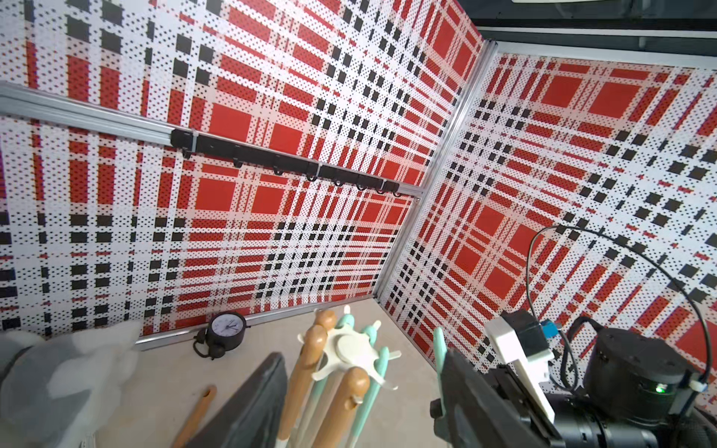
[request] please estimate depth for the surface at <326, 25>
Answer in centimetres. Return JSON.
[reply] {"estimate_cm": 50}
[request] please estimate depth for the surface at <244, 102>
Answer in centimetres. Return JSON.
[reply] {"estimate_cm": 48}
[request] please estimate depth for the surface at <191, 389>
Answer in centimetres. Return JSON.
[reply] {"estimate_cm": 52}
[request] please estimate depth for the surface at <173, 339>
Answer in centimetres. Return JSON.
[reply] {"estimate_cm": 60}
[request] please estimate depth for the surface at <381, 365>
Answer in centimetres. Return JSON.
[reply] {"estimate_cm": 24}
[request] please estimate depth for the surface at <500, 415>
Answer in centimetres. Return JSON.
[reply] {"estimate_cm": 6}
